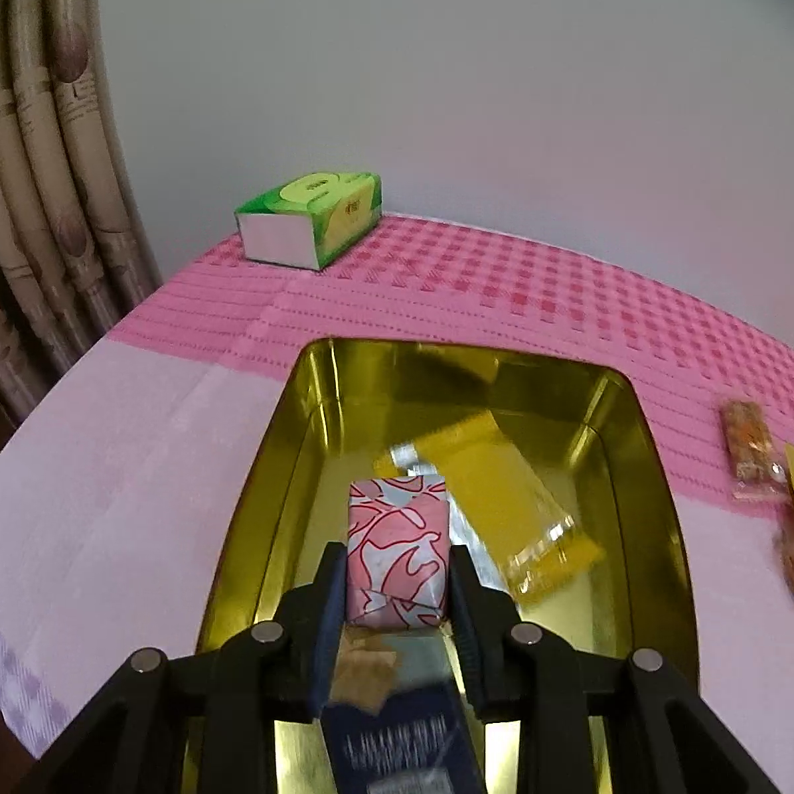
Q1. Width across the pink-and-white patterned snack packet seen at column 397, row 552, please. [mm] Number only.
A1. 28

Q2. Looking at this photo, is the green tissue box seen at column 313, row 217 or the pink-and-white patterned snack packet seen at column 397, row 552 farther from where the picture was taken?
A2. green tissue box

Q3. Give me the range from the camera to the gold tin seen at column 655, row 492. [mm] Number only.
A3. 155

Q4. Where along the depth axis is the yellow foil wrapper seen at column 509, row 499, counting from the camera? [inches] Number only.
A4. 6.9

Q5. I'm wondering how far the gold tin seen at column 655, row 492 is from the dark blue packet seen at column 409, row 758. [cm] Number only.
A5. 14.9

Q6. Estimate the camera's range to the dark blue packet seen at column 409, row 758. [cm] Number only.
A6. 11.4

